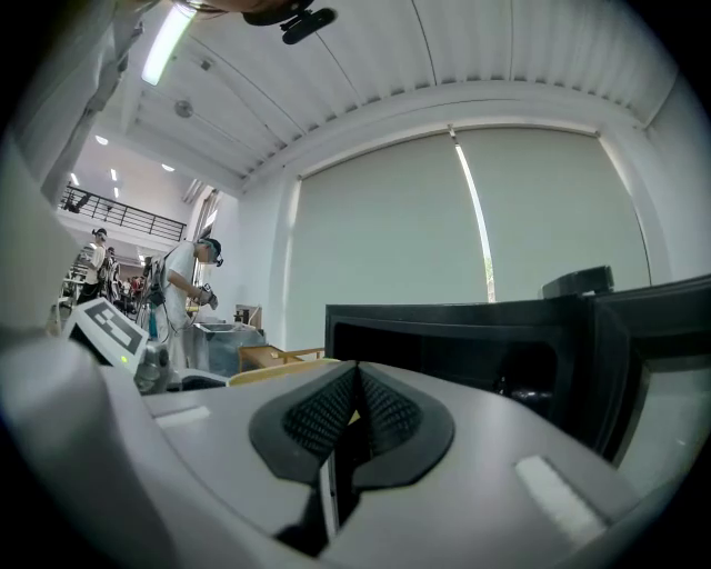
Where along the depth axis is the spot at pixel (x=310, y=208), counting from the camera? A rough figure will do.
approximately 169 cm
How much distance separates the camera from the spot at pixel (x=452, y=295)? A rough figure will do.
approximately 100 cm
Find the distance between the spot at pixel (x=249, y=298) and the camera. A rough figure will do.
approximately 165 cm
